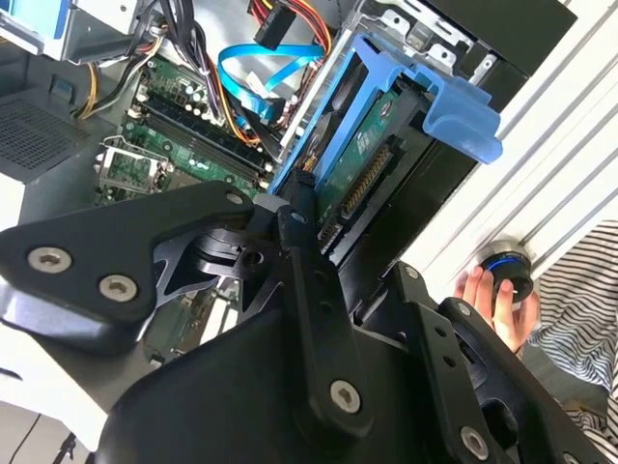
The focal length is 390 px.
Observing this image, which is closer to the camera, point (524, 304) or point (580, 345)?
point (524, 304)

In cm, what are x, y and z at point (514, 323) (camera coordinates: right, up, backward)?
(25.4, -11.4, -46.7)

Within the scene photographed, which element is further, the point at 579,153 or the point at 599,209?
the point at 599,209

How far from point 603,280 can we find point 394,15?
0.688m

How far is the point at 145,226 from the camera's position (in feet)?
0.273

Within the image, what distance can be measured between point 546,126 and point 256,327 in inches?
17.36

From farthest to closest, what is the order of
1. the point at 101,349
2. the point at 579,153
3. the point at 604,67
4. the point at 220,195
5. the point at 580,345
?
the point at 580,345
the point at 579,153
the point at 604,67
the point at 220,195
the point at 101,349

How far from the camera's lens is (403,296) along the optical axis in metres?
0.111

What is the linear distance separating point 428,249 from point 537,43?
12.22 inches

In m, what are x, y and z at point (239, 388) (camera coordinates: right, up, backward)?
(-0.011, -0.026, -0.063)

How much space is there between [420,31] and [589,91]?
0.268 meters

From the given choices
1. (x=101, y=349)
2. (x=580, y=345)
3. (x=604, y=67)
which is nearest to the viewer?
(x=101, y=349)

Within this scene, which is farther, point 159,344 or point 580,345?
point 580,345

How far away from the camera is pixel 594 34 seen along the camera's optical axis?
359mm

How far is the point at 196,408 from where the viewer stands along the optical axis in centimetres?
5.7

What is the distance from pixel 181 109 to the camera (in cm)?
39.2

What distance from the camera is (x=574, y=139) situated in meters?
0.410

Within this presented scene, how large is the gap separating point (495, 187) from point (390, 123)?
38.3 centimetres

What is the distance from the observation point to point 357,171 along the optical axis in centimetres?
12.1

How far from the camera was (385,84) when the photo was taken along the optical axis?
12.2 cm

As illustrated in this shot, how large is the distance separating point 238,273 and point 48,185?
30.6 cm

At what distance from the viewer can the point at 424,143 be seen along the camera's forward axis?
108mm

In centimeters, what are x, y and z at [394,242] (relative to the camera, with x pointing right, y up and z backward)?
(2.8, -0.4, -12.2)
